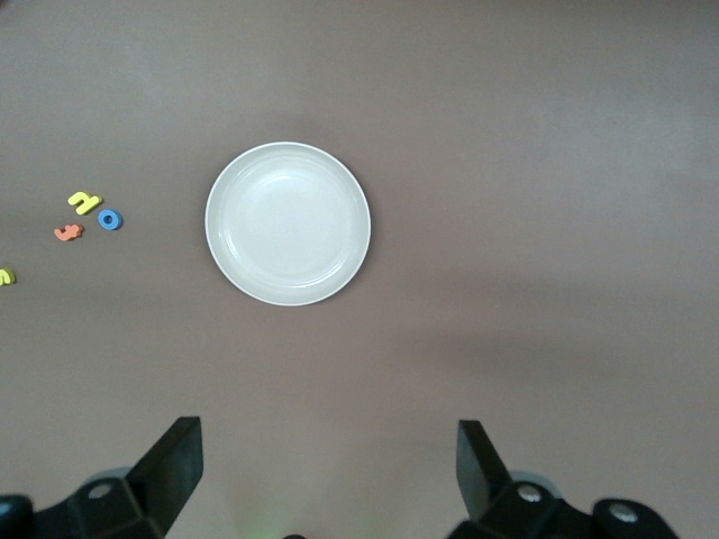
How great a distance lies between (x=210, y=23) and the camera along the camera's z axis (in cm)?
49.3

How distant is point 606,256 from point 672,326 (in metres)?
0.141

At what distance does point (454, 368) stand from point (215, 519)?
426mm

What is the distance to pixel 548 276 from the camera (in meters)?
0.567

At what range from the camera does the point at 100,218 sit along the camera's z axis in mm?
538

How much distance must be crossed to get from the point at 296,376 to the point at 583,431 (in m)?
0.417

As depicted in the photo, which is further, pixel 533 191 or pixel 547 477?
pixel 547 477

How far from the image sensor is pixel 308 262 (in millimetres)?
555

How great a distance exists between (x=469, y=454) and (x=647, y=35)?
581mm

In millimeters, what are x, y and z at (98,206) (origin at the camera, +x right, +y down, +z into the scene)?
(-331, -82, 541)

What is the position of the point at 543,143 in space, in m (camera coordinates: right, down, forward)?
(0.221, -0.157, 0.528)

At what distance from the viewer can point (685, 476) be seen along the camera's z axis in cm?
63.3

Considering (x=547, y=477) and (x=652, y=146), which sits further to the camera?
(x=547, y=477)

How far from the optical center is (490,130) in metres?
0.524

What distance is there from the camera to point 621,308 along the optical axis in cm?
57.7

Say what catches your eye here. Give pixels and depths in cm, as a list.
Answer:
- beige plate (289, 224): 54.4 cm

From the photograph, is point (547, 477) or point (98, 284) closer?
point (98, 284)

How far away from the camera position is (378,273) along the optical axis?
56.4cm
